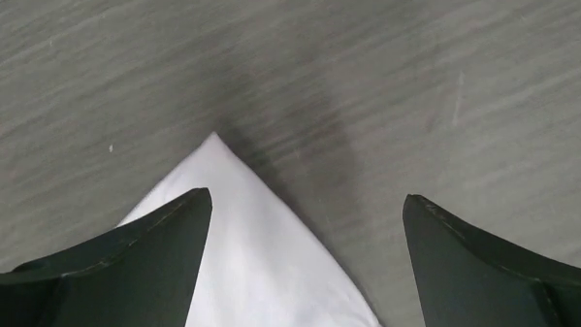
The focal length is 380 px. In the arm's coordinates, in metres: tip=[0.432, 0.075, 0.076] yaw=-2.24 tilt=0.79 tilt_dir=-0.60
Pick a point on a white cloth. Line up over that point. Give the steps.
White cloth: pixel (278, 319)
Spot straight below the gripper: (314, 180)
Offset right in the picture ≈ -0.021 m
Offset up in the picture ≈ -0.082 m
Picture right, in the arm's axes = (cos(yaw), sin(yaw)) = (cos(-2.24), sin(-2.24)) = (-0.620, -0.784)
Picture up, in the arm's axes = (-sin(yaw), cos(yaw)) = (0.784, -0.620)
Move = offset right * picture right + offset up * picture up = -0.021 * (-0.620, -0.784) + (-0.082) * (0.784, -0.620) = (-0.051, 0.067) m
New position = tip + move = (0.432, 0.075) + (-0.051, 0.067) = (0.381, 0.142) m
Distance to move = sqrt((-0.051)^2 + 0.067^2) = 0.084 m
Lined up already (within 0.02 m)? 0.084 >= 0.02, so no
